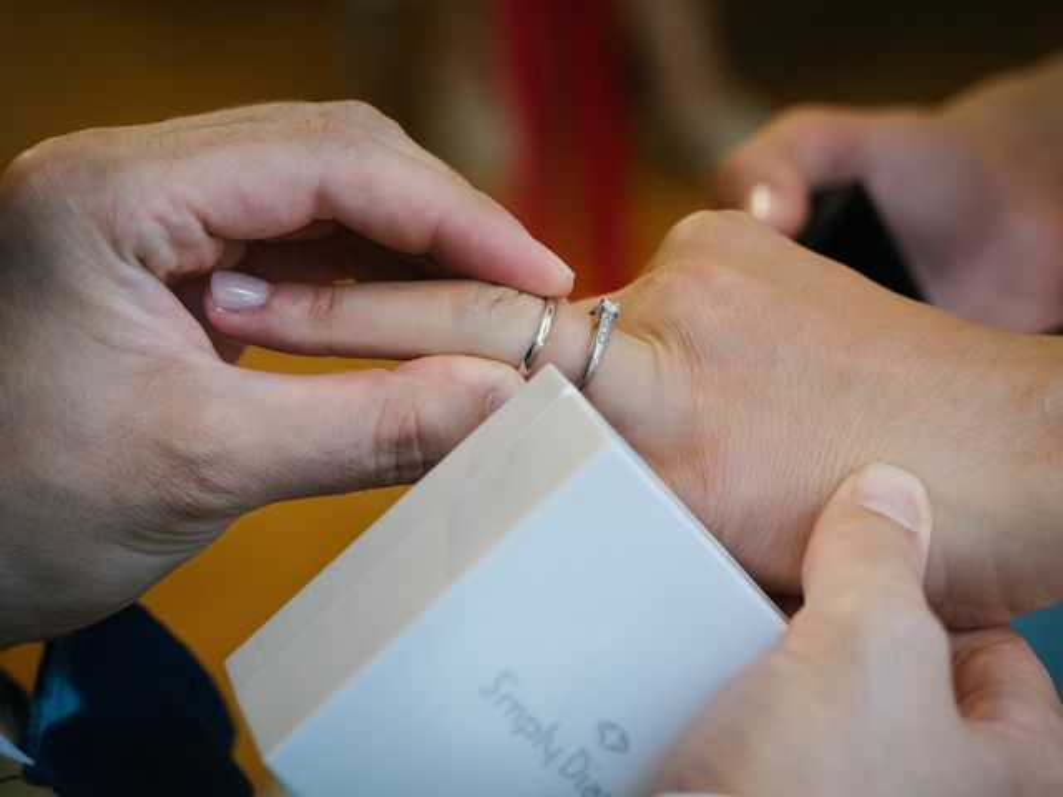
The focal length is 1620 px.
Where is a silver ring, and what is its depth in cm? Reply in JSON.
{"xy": [598, 339], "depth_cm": 32.8}
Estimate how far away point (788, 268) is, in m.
0.360
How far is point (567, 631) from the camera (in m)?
0.265
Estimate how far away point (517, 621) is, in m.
0.264
